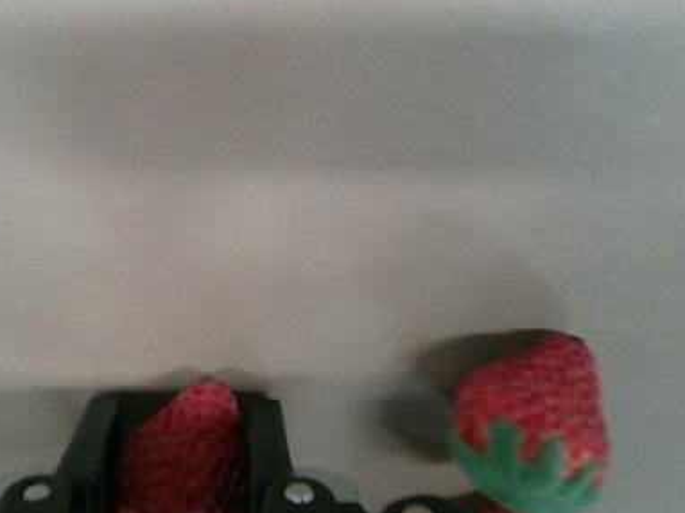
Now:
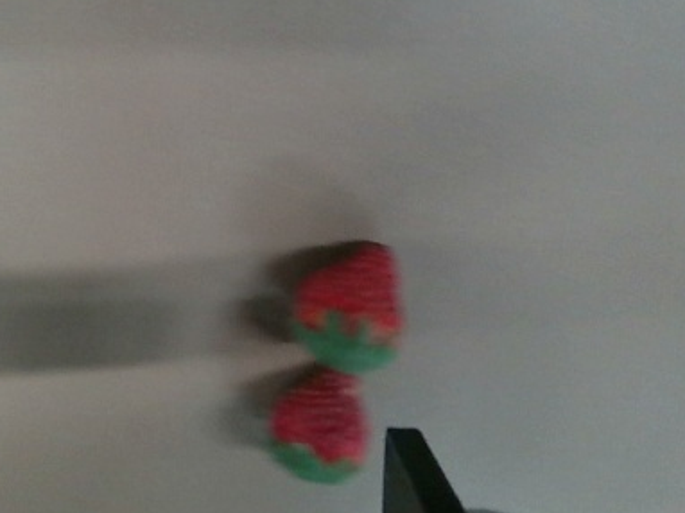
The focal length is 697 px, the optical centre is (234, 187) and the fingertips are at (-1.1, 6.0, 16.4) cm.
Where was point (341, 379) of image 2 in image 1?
out of view
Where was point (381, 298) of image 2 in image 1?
[575, 411]
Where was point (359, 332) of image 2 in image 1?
[543, 458]
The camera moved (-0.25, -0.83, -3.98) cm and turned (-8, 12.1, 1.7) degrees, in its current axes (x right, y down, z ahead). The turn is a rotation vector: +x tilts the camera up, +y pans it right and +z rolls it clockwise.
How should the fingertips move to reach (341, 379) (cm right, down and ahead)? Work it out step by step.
Match in image 1: out of view, so can't triangulate
Depth by eye ≈ 21.7 cm
Right of the camera = (x - centre x) * depth / focal length = (341 - 234) * 21.7 / 697 = 3.3 cm
Down from the camera = (y - centre y) * depth / focal length = (379 - 187) * 21.7 / 697 = 6.0 cm
From the fingertips = (right, down, depth) - fingertips = (3.3, 6.0, 21.7) - (-1.1, 6.0, 16.4) = (4.4, 0.0, 5.3) cm
If I closed now, would that point be between the fingertips? no
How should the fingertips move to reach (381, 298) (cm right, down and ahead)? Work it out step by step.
Match in image 1: (575, 411)
Lens distortion: small, but the point shifts too little to triangulate reliably
Depth by eye ≈ 20.1 cm
Right of the camera = (x - centre x) * depth / focal length = (381 - 234) * 20.1 / 697 = 4.2 cm
Down from the camera = (y - centre y) * depth / focal length = (298 - 187) * 20.1 / 697 = 3.2 cm
From the fingertips = (right, down, depth) - fingertips = (4.2, 3.2, 20.1) - (-1.1, 6.0, 16.4) = (5.3, -2.8, 3.7) cm
If I closed now, would that point be between the fingertips? no
